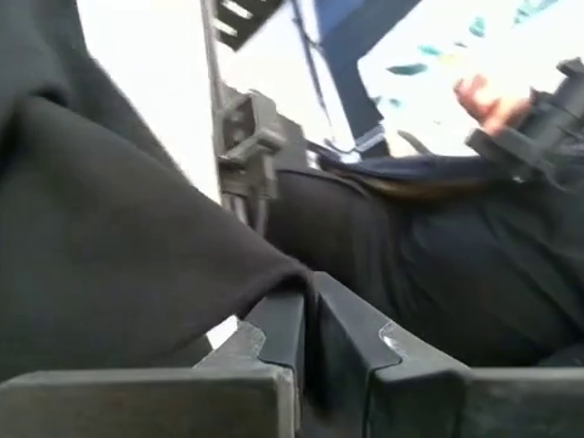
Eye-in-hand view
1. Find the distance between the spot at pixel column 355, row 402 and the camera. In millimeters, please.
The camera is 66 mm from the spot at pixel column 355, row 402.
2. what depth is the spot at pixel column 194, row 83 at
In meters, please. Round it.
The depth is 0.34 m.
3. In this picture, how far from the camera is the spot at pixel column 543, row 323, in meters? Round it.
The depth is 0.56 m.
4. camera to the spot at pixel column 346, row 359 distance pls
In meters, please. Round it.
The camera is 0.07 m from the spot at pixel column 346, row 359.
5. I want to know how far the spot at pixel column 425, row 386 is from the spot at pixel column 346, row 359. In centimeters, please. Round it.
Looks like 3 cm.
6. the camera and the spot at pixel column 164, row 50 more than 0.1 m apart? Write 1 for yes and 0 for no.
1
